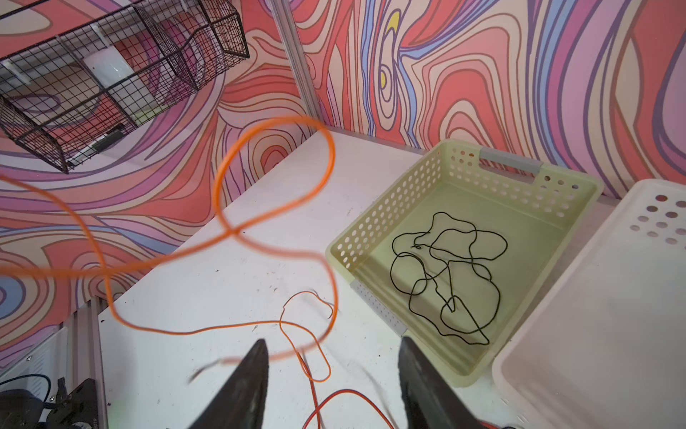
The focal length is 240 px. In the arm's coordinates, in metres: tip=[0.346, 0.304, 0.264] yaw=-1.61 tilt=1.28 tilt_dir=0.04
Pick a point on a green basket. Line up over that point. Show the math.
Green basket: at (375, 226)
Going straight down, the gripper lands: below the picture
Offset right in the picture ≈ 0.026 m
Offset up in the picture ≈ 0.233 m
Picture right, in the arm's axes = (cos(yaw), sin(yaw)) = (cos(-1.61), sin(-1.61)) = (-0.039, -0.999)
Picture up, in the arm's axes = (-sin(yaw), cos(yaw)) = (0.999, -0.039)
Move = offset right × picture right + offset up × picture up = 0.026 × (-0.039, -0.999) + 0.233 × (0.999, -0.039) = (0.232, -0.035) m
Goal = tip + move = (0.346, 0.304) + (0.232, -0.035) = (0.578, 0.269) m
Length of the move = √(0.232² + (-0.035)²) = 0.235 m
Lined up already (within 0.02 m)? 0.235 ≥ 0.02, so no
